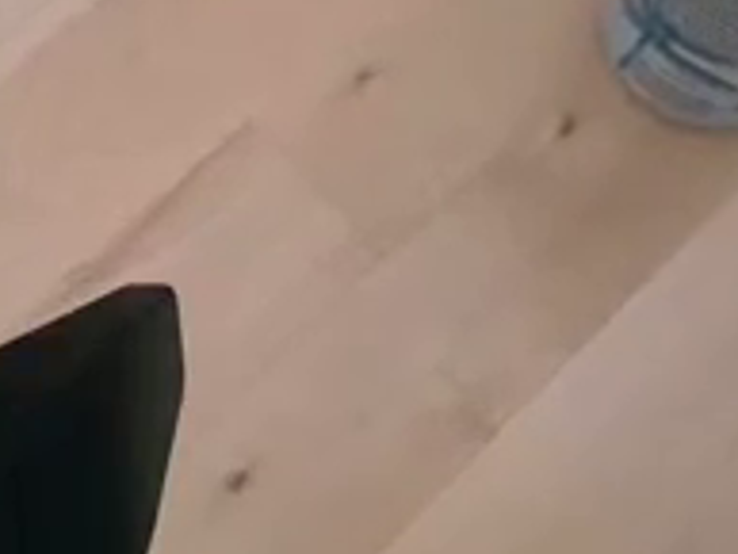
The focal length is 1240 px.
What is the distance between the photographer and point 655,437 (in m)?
0.286

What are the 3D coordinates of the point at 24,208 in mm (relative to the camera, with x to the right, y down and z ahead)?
(-80, -17, 302)

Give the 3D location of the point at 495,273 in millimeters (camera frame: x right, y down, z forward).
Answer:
(30, -1, 294)

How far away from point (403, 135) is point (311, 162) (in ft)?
0.075

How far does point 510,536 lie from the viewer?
28.4 centimetres

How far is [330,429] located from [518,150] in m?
0.079

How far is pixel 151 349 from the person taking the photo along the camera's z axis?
10.1cm

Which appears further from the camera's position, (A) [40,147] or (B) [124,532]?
(A) [40,147]

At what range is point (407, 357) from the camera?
0.292 metres

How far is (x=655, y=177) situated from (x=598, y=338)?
0.042 m

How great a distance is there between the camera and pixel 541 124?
0.984ft

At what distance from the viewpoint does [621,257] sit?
0.963ft

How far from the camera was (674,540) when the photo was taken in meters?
0.282

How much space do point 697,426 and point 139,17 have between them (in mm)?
167

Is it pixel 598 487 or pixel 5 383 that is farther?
pixel 598 487

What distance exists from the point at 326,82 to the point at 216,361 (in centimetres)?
7.1

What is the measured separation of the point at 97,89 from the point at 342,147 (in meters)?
0.061

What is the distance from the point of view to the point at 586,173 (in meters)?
0.297

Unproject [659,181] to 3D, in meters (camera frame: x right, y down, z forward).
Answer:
(0.071, -0.023, 0.296)

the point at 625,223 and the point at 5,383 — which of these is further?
the point at 625,223

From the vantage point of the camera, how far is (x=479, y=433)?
0.288 m
